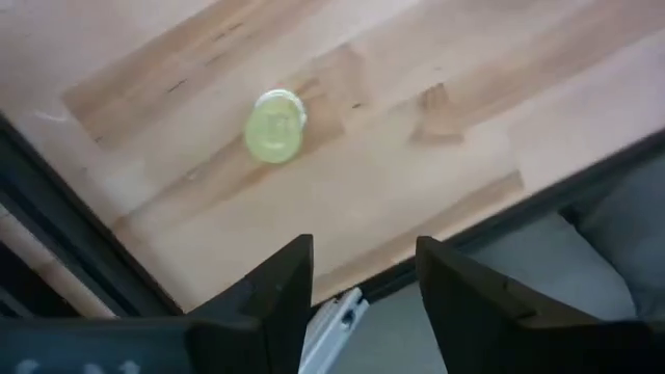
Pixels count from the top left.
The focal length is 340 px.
(1) what is distance of the stray bottle at pixel (274, 126) to the camera
Give it in cm. Leave out the unit.
Solution: 19.0
(2) What is the depth value of the point at (378, 87)? Give it in cm. Leave out the unit.
Solution: 18.8
(3) Okay, the point at (303, 26) versus the point at (125, 224): which one's closer to the camera?
Solution: point at (303, 26)
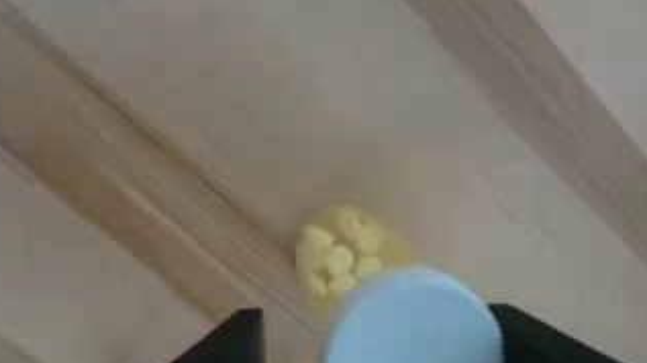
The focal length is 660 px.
(4) what is distance of the white-capped bottle at pixel (413, 357) to the camera
Give it in cm. Leave out the unit.
Solution: 9.4
(5) What is the depth value of the point at (458, 239)? Give it in cm. Leave out the unit.
Solution: 15.7
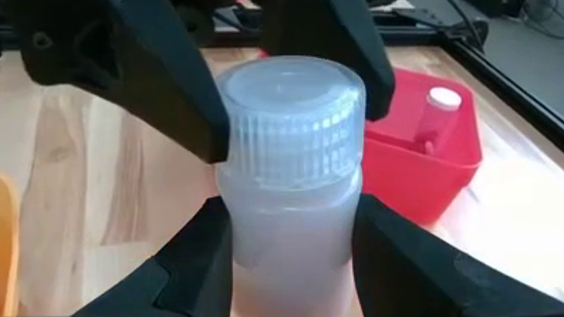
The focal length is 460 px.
(6) what is distance of the single medicine bottle at pixel (291, 196) to the camera
Give it in cm. Leave out the unit.
Solution: 8.9
(7) What is the depth value of the point at (404, 158)? Give it in cm. Leave out the unit.
Solution: 32.7
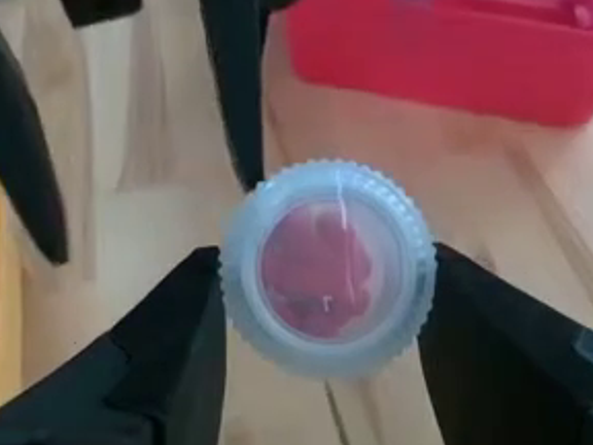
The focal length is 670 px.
(8) what is distance of the medicine bottle at pixel (326, 291) to the camera
Give it in cm. Leave out the unit.
Solution: 9.7
(9) What is the depth value of the point at (196, 380)? Give it in cm. Leave out the unit.
Solution: 7.4
